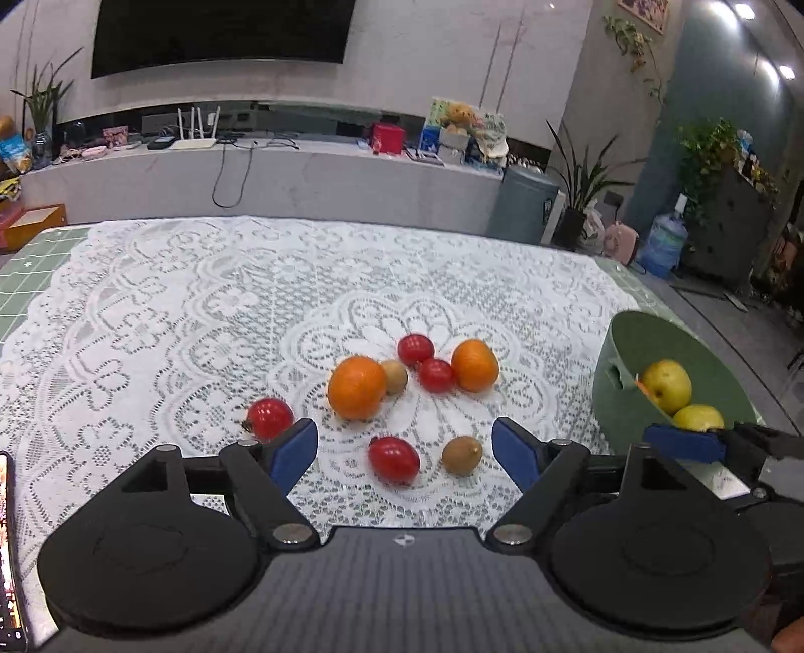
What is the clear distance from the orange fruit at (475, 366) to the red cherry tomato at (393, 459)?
Approx. 3 in.
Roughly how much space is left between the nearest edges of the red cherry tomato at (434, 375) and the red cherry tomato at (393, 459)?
Approx. 3 in.
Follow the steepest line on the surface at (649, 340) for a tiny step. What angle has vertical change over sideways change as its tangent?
Approx. 70 degrees.
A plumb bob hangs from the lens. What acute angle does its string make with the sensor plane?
Approx. 36 degrees.
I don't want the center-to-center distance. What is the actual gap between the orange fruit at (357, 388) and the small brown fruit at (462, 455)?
Approx. 2 in.
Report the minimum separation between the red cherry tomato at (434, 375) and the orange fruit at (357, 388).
Approx. 2 in.
